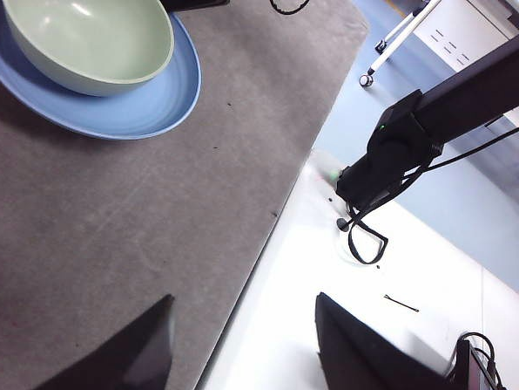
- Splitting the image down the middle, would the left piece hold less or more of the blue plate located at [148, 111] than the right piece? Format: JSON
- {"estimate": "more"}
- Suppose the image is cut down the middle and the two halves trade places. Would the bowl located at [99, 47] then sit in the left-hand half? Format: JSON
- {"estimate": "no"}
- Suppose a camera move to centre the blue plate located at [148, 111] is too small. Which side of centre will the blue plate located at [148, 111] still be on, left or right? Format: JSON
- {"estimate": "left"}
